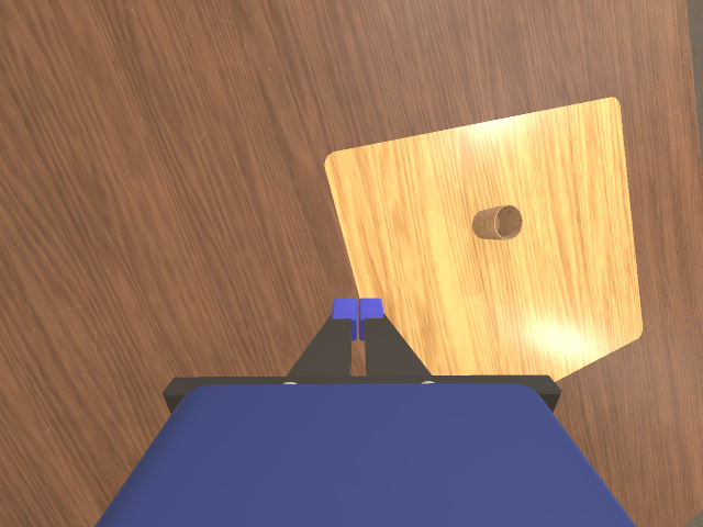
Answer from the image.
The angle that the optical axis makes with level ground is 74°.
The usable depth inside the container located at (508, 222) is 1 inch.
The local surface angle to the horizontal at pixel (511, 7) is 0°.
